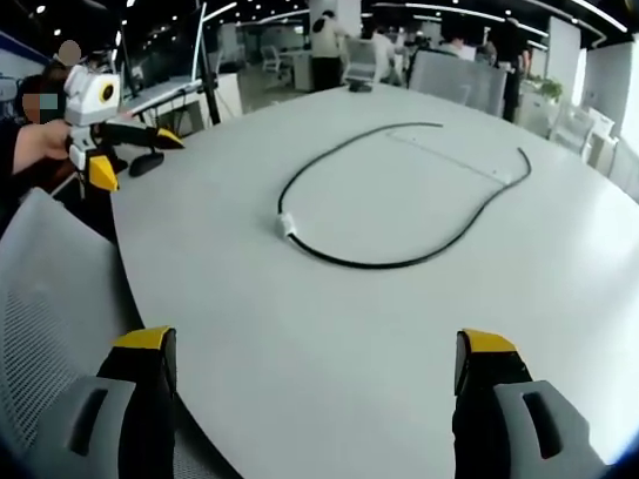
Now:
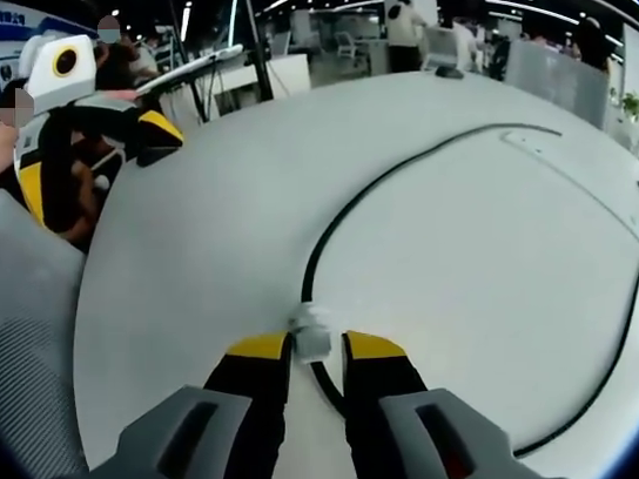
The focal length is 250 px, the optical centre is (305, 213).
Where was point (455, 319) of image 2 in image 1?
[352, 216]
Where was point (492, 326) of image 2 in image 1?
[372, 217]
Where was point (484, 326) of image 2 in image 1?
[367, 217]
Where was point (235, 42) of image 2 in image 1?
[197, 78]
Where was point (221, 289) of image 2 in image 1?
[238, 223]
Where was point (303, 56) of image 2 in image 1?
[234, 75]
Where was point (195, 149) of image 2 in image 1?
[178, 161]
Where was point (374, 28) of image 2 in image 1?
[298, 39]
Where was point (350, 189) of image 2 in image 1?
[293, 173]
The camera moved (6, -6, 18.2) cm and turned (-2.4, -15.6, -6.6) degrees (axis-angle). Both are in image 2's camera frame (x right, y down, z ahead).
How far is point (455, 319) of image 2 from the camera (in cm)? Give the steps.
Same point in image 1: (352, 216)
Lens distortion: too large to triangulate
Depth by eye ≈ 11.8 cm
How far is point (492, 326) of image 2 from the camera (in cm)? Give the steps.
Same point in image 1: (372, 217)
Lens distortion: too large to triangulate
Depth by eye ≈ 10.6 cm
